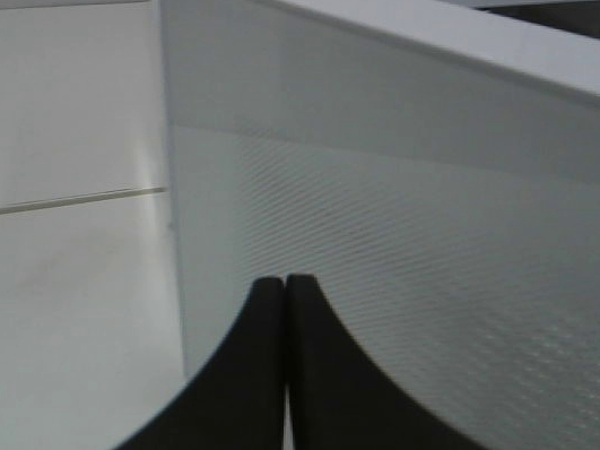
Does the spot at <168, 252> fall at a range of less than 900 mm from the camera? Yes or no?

Yes.

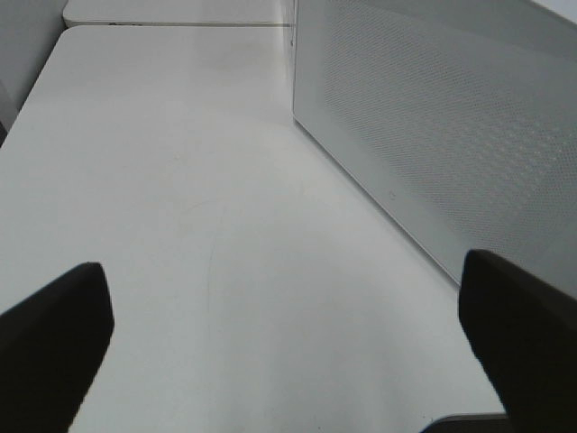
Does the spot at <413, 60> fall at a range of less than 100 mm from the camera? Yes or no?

No.

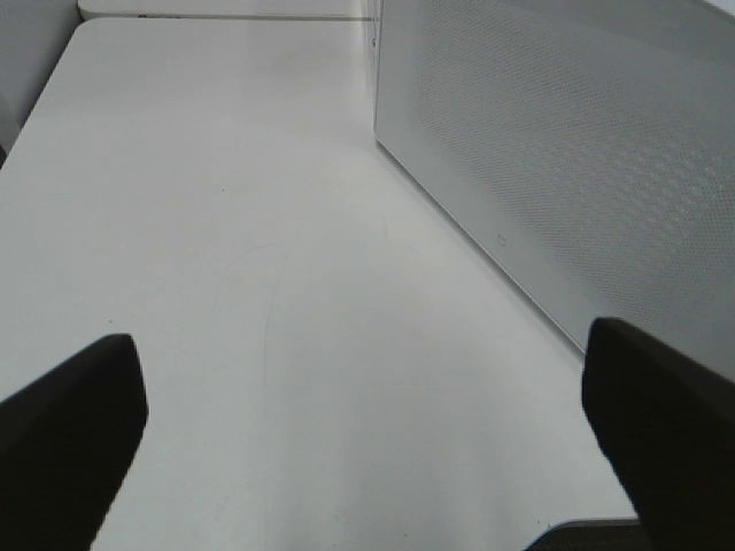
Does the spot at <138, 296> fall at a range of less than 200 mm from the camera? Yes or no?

No.

